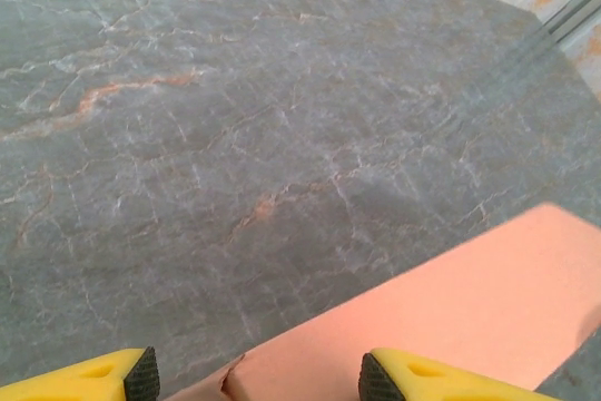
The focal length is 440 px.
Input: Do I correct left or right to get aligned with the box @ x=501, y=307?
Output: Right.
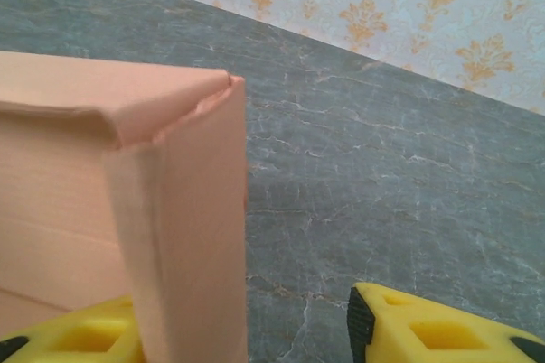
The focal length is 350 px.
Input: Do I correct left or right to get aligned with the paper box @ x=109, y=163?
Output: Left.
